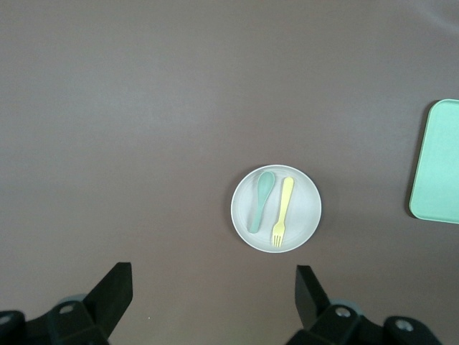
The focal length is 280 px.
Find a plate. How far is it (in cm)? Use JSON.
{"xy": [308, 209], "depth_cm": 63.1}
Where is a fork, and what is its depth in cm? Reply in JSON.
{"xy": [282, 212], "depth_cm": 62.9}
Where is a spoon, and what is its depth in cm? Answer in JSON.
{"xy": [259, 201], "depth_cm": 62.8}
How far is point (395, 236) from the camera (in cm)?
63.9
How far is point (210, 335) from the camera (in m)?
0.678
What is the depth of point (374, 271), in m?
0.650
